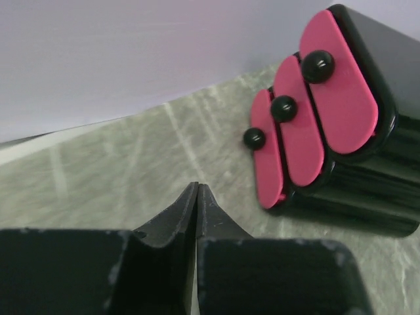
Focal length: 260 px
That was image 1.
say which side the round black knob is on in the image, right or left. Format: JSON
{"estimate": "right"}
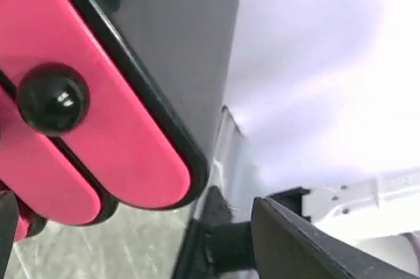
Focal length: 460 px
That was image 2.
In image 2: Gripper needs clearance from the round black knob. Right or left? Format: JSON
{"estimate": "right"}
